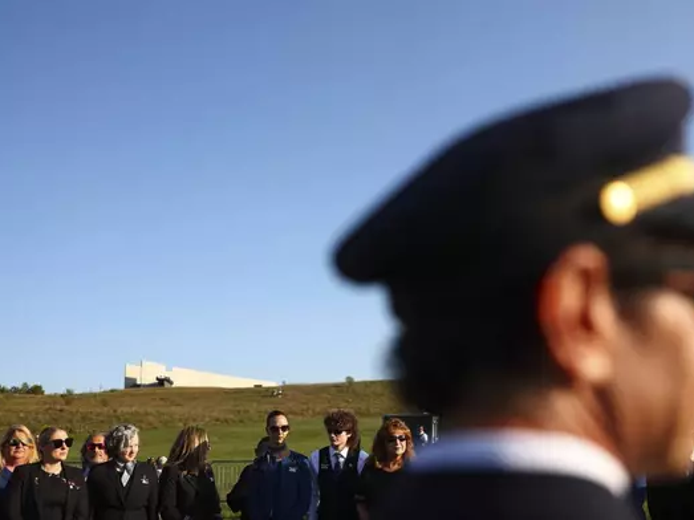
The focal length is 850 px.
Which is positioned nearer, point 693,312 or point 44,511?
point 693,312

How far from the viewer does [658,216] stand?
1.33 m

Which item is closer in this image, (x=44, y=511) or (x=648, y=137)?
(x=648, y=137)

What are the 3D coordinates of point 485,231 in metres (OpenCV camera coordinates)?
(0.22, -0.04, 1.32)

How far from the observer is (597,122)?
1.36m

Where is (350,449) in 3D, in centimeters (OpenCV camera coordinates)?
(4, 209, 936)

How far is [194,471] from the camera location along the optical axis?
9708 mm

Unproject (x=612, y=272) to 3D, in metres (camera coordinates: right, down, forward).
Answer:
(0.40, 0.02, 1.26)

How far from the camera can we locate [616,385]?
126 centimetres

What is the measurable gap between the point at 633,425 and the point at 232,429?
49459 mm

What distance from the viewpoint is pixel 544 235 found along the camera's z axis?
4.18 feet

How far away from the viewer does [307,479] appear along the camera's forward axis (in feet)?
30.9

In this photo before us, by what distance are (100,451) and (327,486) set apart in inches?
106

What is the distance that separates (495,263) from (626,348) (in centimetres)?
23

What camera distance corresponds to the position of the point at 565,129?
1351mm

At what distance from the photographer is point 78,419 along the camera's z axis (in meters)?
55.3

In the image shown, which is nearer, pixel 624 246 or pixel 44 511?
pixel 624 246

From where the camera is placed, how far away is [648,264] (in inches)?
50.8

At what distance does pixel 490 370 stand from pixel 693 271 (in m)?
0.37

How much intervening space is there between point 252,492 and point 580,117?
8.82 meters

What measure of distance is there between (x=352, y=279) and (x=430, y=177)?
26 cm
